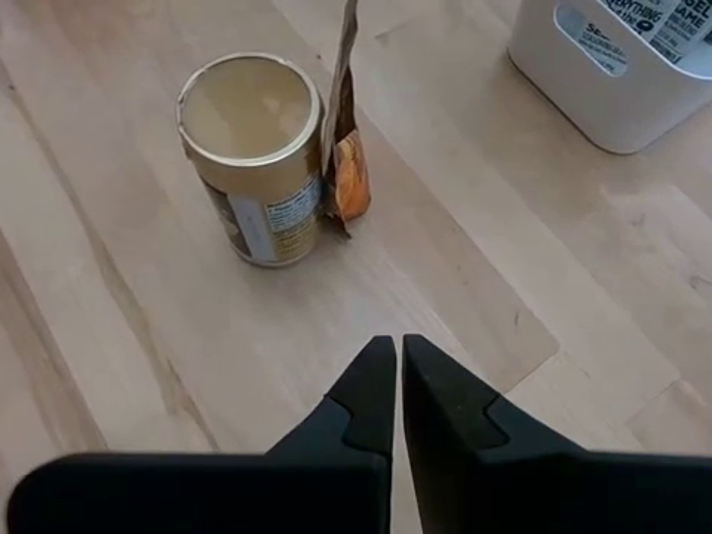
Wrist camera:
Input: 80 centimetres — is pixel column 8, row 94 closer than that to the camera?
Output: yep
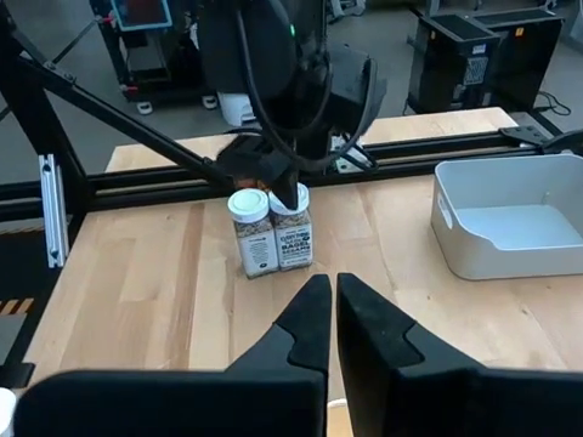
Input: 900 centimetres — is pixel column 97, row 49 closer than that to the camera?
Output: yep
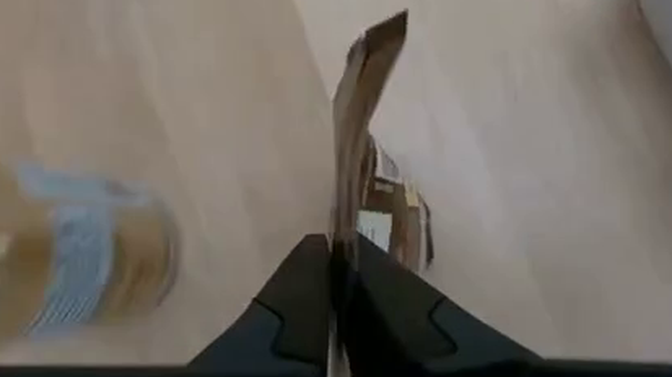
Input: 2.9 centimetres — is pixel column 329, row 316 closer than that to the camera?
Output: nope
